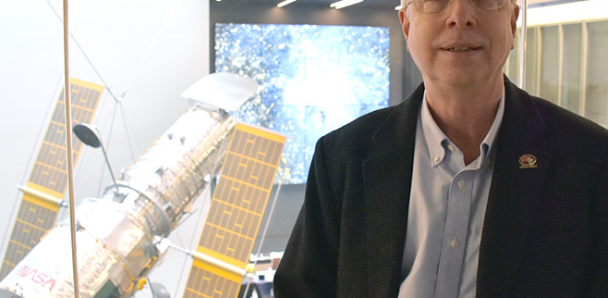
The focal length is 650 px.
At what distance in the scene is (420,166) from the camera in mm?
1294

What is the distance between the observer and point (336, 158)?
1358mm

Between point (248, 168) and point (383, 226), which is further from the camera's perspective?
point (248, 168)

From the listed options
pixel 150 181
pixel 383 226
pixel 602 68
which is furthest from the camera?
pixel 602 68

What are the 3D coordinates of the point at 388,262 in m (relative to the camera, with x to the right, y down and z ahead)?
(0.16, 0.22, 1.24)

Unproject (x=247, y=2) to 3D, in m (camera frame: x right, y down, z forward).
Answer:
(-0.24, -0.63, 2.79)

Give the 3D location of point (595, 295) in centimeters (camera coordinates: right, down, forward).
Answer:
(55, 28, 119)

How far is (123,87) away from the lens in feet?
9.15

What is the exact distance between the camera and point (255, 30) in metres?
2.79

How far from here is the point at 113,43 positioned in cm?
278

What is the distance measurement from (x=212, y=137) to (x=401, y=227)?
1.63m

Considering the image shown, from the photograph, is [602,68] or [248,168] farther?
[602,68]

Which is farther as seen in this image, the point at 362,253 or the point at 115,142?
the point at 115,142

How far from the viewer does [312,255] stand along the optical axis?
134 cm

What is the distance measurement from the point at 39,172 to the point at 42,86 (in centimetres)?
36

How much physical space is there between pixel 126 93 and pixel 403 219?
6.06 feet

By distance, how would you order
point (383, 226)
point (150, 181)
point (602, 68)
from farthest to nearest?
point (602, 68) → point (150, 181) → point (383, 226)

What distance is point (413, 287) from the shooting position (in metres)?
1.22

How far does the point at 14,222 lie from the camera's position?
2.79m

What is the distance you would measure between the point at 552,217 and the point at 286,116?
5.84ft

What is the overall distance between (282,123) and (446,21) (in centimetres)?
166

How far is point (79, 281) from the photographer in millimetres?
2708

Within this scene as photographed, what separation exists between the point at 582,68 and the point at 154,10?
87.7 inches
